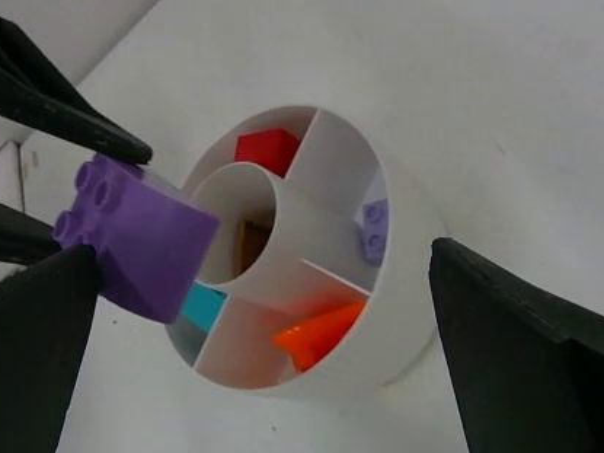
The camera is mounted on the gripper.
In this shot, the vertical image direction of the small purple brick at pixel x=374, y=230 with respect to the teal brick at pixel x=203, y=306 is up.
To come in line with the gripper, the small purple brick at pixel x=374, y=230 has to travel across the image to the left.
Since the teal brick at pixel x=203, y=306 won't move, the small purple brick at pixel x=374, y=230 must go to the left in the image to meet it.
